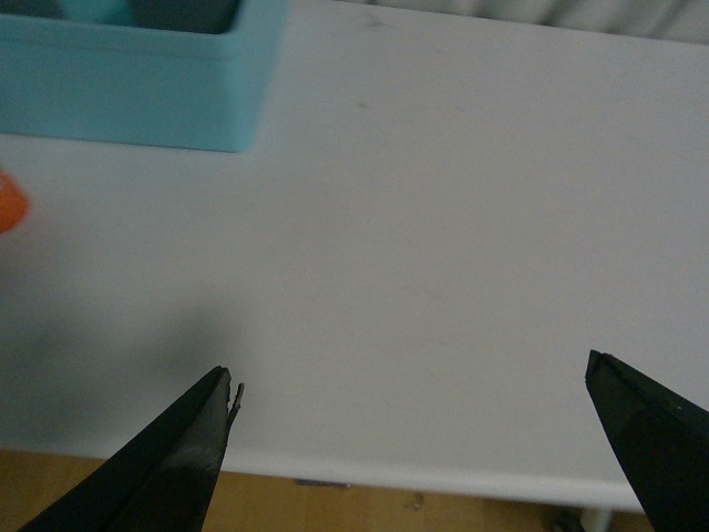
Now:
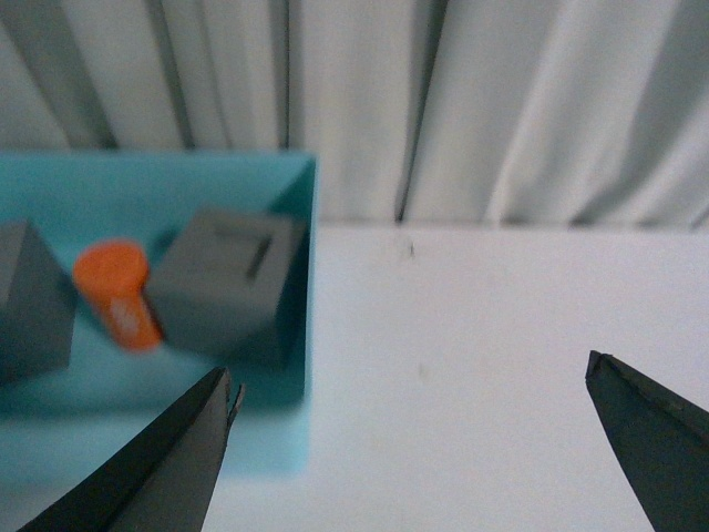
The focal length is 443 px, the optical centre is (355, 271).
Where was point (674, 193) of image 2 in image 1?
out of view
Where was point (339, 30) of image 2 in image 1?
out of view
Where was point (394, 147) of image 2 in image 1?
out of view
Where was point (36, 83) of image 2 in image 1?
out of view
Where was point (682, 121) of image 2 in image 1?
out of view
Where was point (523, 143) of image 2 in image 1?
out of view
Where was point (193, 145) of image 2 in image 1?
out of view
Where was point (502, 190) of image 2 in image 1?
out of view
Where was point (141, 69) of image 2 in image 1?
out of view
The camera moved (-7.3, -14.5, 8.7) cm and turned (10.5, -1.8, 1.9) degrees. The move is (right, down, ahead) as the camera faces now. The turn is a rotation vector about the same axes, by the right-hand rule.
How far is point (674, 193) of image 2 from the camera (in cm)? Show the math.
Same point in image 1: out of view, so can't triangulate
Depth: about 45.7 cm
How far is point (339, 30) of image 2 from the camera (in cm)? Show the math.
Same point in image 1: out of view, so can't triangulate
Depth: about 31.7 cm
